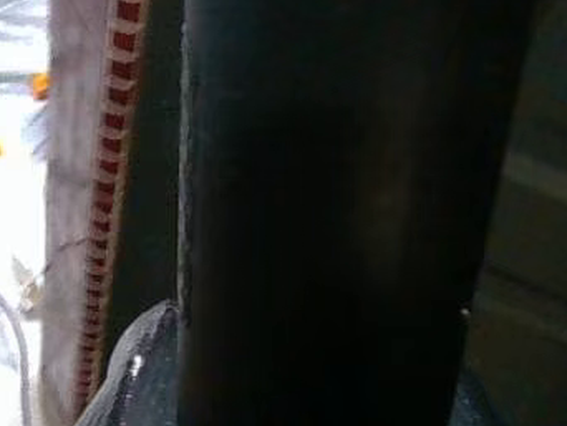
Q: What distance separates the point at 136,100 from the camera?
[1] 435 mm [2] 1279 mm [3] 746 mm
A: [1]
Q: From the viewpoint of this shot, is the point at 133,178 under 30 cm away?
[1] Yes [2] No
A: [2]
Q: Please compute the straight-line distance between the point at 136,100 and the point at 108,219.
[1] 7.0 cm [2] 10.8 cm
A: [2]
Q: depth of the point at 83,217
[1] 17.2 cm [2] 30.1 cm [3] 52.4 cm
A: [3]
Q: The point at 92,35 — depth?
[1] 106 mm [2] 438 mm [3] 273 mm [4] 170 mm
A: [2]
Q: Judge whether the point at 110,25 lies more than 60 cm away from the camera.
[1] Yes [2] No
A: [2]
